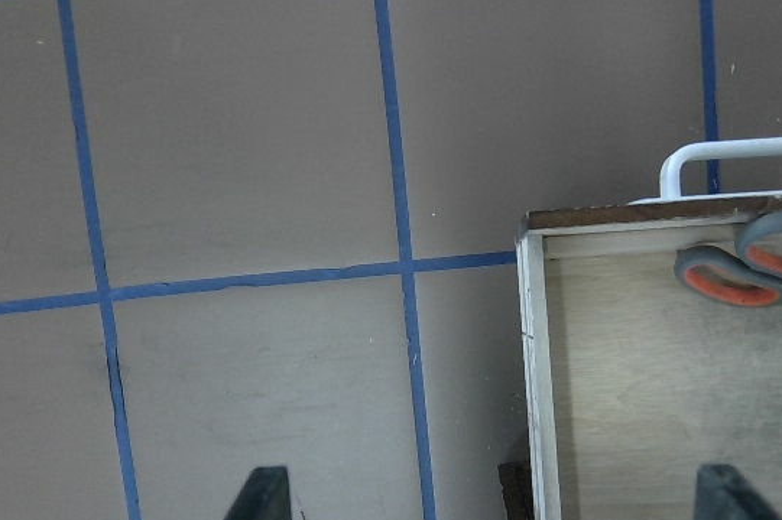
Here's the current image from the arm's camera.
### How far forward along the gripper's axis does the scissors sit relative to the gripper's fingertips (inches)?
9 in

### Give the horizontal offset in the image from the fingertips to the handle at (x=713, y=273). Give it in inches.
5 in to the right

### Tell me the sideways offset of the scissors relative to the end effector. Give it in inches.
7 in to the right

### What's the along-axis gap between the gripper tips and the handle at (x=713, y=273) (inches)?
9 in

